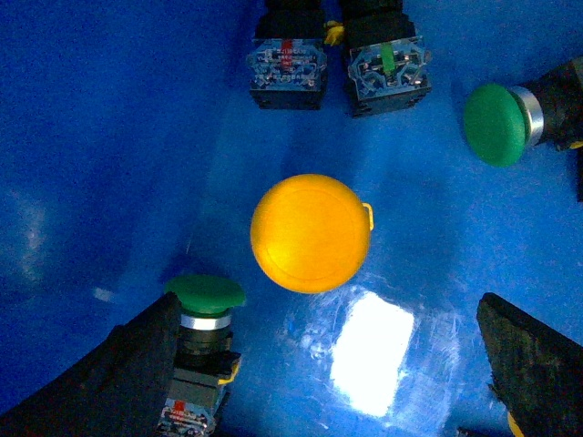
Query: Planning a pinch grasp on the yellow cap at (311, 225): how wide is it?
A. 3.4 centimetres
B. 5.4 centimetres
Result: A. 3.4 centimetres
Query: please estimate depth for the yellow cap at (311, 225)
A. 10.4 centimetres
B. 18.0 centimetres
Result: A. 10.4 centimetres
